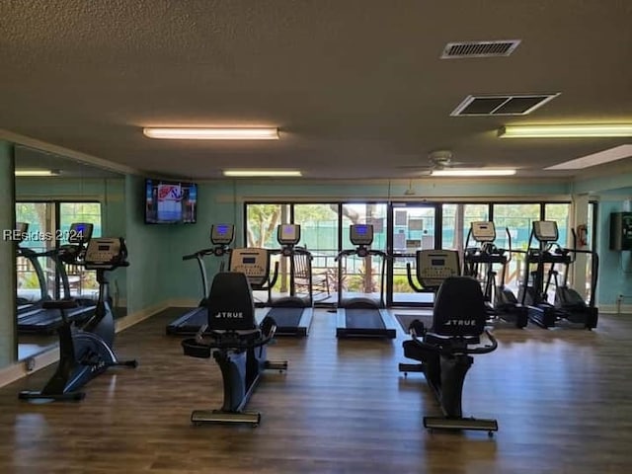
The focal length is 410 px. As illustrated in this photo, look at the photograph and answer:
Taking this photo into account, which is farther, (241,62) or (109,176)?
(109,176)

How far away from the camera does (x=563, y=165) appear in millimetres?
6129

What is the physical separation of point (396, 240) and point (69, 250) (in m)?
5.62

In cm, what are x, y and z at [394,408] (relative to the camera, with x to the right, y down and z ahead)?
(69, 152, 363)

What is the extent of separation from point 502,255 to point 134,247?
610 cm

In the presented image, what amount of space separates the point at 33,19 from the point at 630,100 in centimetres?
367

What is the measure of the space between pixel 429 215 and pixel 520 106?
5130 millimetres

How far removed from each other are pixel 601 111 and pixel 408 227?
5.03 metres

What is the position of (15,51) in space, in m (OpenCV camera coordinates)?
(-1.57, -0.97, 2.14)

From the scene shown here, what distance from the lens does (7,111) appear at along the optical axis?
10.9 feet

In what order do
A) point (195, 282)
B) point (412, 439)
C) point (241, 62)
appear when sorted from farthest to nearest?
point (195, 282), point (412, 439), point (241, 62)

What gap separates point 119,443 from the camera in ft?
9.96

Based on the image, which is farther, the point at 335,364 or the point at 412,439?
the point at 335,364

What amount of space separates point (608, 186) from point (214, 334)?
6648 millimetres

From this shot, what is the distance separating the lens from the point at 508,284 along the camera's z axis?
26.6ft

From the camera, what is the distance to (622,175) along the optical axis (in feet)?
20.6

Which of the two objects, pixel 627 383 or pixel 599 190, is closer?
pixel 627 383

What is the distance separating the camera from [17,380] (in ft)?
13.9

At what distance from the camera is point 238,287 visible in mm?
3400

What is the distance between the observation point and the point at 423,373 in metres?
4.43

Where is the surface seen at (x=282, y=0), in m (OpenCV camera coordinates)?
(-0.13, -0.95, 1.65)

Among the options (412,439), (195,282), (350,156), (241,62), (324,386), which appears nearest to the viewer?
(241,62)

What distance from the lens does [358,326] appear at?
604 cm
